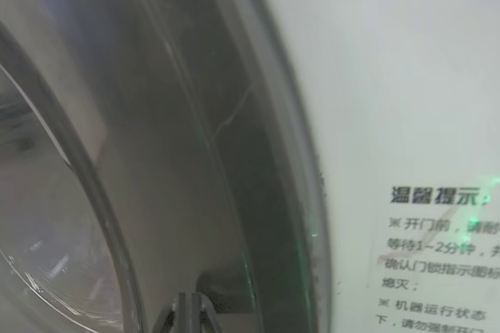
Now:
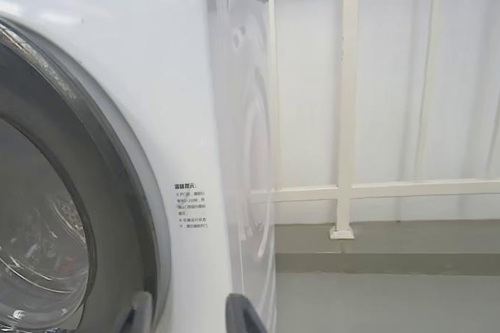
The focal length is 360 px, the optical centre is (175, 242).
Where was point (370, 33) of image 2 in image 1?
out of view
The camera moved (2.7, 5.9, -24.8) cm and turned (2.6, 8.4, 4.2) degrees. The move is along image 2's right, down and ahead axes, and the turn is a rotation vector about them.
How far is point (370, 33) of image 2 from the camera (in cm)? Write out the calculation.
Same point in image 1: out of view, so can't triangulate
Estimated depth ≈ 84.9 cm
